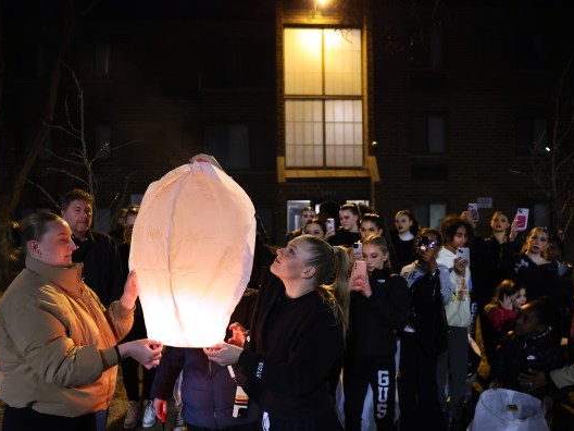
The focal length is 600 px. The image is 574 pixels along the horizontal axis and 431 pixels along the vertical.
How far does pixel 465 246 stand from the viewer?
665cm

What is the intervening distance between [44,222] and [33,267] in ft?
0.75

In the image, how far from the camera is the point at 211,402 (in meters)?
3.36

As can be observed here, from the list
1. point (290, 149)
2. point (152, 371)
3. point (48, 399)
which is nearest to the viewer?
point (48, 399)

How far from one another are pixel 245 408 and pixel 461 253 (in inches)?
124

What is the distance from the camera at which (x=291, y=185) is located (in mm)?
19749

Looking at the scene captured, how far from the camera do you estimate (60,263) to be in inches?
119

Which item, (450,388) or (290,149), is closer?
(450,388)

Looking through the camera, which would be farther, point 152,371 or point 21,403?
point 152,371

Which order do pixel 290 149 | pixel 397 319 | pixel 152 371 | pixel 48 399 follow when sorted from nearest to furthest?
pixel 48 399 → pixel 397 319 → pixel 152 371 → pixel 290 149

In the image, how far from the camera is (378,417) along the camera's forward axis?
15.3ft

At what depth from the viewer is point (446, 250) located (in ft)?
20.0

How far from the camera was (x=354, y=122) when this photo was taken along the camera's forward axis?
2014cm

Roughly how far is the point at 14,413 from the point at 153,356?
78 cm

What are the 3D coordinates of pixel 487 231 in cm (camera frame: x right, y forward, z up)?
(702, 2091, -55)

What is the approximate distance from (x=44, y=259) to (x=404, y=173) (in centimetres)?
1862

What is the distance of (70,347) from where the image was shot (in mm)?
2801

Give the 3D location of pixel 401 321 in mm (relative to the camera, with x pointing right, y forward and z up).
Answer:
(878, 4581, -811)

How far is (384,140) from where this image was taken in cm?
2050

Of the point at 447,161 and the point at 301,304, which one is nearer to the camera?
the point at 301,304

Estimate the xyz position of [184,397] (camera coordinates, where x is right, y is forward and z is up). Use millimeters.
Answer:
(-586, 3421, -1039)

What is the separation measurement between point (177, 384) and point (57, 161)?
62.9 ft

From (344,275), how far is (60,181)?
19.3m
